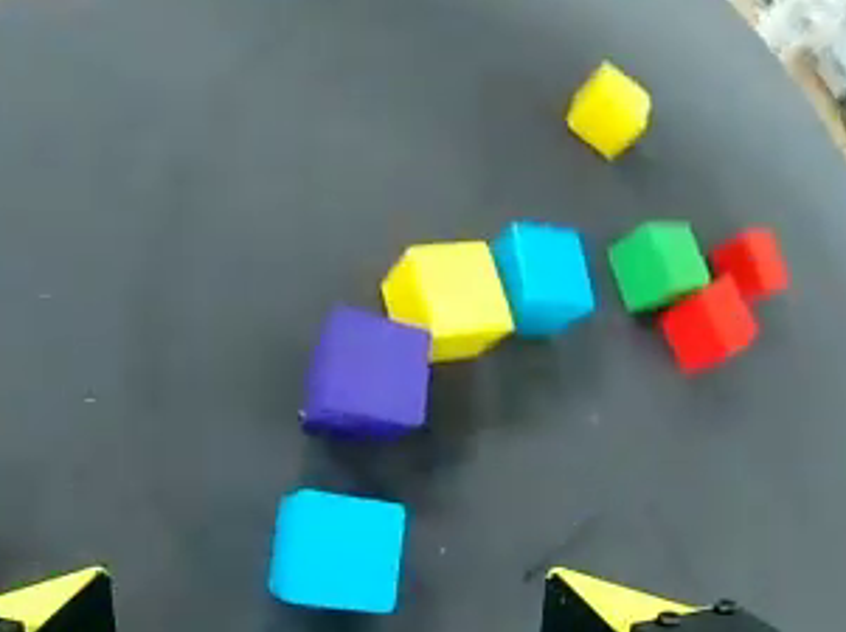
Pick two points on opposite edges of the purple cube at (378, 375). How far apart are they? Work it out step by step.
True size: about 3.3 cm
Opposite edges: (313, 367), (427, 382)
Apparent size = sqrt((427 - 313)^2 + (382 - 367)^2) = 115 px
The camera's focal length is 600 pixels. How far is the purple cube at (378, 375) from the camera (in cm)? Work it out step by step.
Depth = focal length * true size / apparent size = 600 * 3.3 / 115 = 17.2 cm
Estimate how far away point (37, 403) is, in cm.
16.7
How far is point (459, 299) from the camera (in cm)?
18.2
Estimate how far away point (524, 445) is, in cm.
20.7
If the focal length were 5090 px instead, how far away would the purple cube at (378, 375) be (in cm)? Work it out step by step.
Depth = focal length * true size / apparent size = 5090 * 3.3 / 115 = 146.1 cm
